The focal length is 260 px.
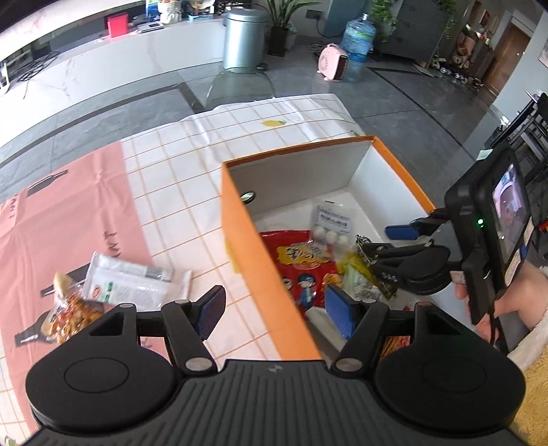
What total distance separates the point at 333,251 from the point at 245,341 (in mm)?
156

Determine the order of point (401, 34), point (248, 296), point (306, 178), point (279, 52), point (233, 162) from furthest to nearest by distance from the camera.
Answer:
point (401, 34) → point (279, 52) → point (306, 178) → point (248, 296) → point (233, 162)

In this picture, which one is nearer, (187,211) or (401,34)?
(187,211)

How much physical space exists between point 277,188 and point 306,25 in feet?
7.569

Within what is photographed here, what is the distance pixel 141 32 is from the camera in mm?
1010

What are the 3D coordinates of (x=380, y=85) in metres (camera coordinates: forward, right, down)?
(1.715, 0.858, -1.175)

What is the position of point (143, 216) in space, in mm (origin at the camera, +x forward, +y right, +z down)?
(330, -187, -18)

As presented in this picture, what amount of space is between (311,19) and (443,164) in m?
1.709

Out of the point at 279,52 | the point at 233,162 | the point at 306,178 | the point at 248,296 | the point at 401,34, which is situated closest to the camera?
the point at 233,162

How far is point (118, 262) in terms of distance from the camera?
28.1 centimetres

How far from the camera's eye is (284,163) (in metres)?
0.289

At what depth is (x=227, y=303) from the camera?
294mm

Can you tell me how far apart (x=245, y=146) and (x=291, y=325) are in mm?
325

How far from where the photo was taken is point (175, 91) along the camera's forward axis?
1208 mm

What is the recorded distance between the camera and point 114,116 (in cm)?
104.7

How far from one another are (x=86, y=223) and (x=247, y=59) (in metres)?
1.496

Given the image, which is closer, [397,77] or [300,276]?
[300,276]

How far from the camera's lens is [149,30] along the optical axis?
103.2 centimetres

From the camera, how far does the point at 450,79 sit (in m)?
2.782

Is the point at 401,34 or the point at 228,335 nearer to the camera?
the point at 228,335

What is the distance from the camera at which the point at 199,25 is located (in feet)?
3.799

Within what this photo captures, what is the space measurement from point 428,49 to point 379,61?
3.412 ft

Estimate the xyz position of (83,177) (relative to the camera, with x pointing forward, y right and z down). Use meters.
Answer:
(0.344, -0.332, -0.090)
